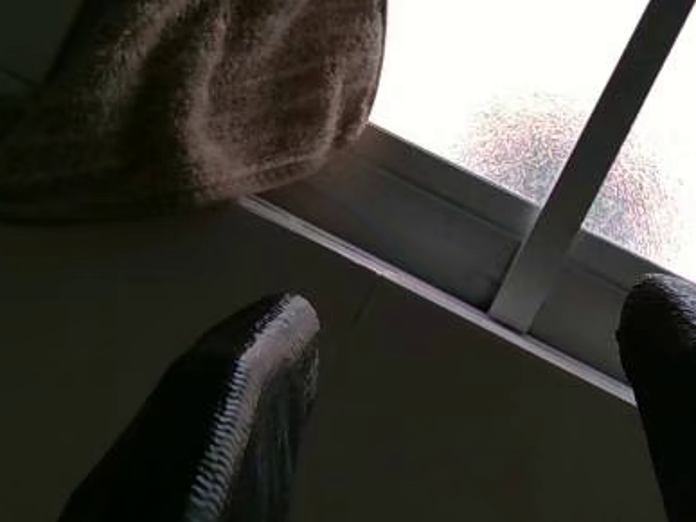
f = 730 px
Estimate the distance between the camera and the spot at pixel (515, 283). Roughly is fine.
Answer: 32 cm.
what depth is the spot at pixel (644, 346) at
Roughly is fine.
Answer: 9 cm.
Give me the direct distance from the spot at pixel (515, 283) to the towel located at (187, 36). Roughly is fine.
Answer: 17 cm.
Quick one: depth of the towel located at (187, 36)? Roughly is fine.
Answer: 27 cm.
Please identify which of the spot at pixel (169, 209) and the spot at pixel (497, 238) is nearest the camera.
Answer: The spot at pixel (169, 209).
